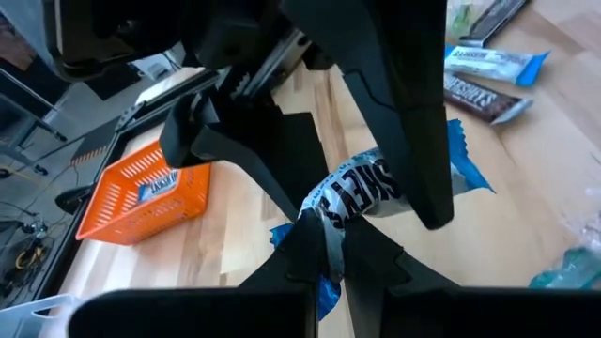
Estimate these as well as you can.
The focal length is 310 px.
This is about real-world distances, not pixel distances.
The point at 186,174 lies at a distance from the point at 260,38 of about 24.5 centimeters.
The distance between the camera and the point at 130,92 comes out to 366.5 centimeters.
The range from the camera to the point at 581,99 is 22.1 centimeters.
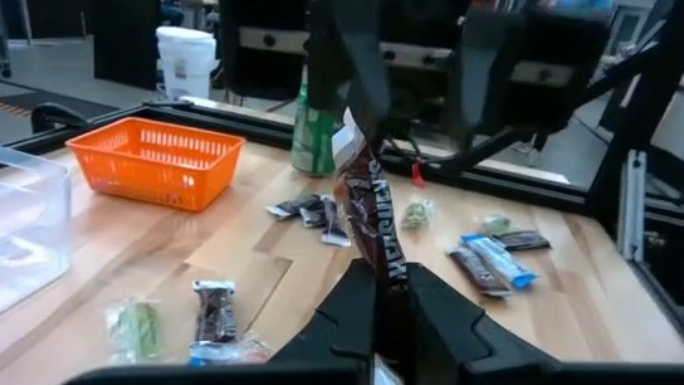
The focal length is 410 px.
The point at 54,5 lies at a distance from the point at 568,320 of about 598.8 centimeters.
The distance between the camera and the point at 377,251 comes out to 9.4 centimeters.
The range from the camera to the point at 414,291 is 8.5 centimeters.
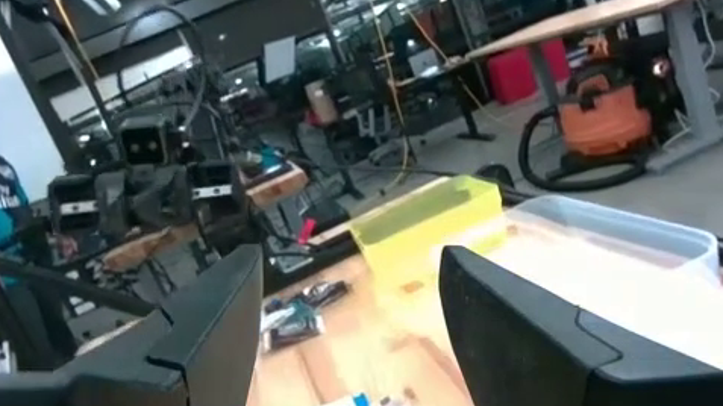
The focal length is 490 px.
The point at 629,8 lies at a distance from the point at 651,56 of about 69.3 centimeters.
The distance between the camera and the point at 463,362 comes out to 9.9 centimeters.
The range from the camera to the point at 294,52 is 428.4 centimeters.
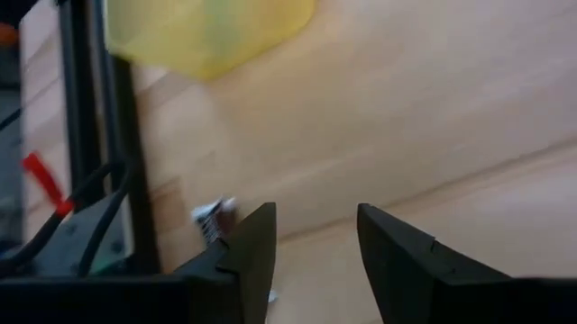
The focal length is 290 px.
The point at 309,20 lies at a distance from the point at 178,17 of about 8.5 centimeters.
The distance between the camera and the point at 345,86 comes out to 17.8 centimeters.
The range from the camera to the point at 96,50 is 28.3 centimeters.
